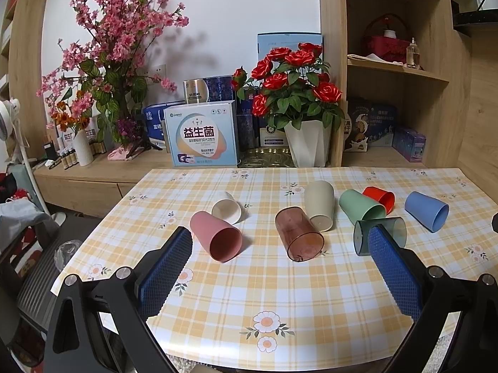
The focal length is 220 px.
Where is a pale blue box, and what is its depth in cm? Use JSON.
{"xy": [202, 131], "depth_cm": 76.6}
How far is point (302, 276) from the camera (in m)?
0.34
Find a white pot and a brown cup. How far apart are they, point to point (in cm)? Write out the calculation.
White pot: pixel (308, 143), depth ≈ 70.3 cm
Brown cup: pixel (302, 242), depth ≈ 35.1 cm
Offset across the image ≈ 20.7 cm
Depth offset = 70.3 − 35.1 = 35.2 cm
Distance = √(offset across the image² + depth offset²) = √(20.7² + 35.2²) = 40.8 cm
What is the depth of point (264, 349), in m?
0.22
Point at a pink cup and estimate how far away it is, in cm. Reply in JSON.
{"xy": [222, 239], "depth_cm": 39.8}
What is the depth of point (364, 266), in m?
0.35
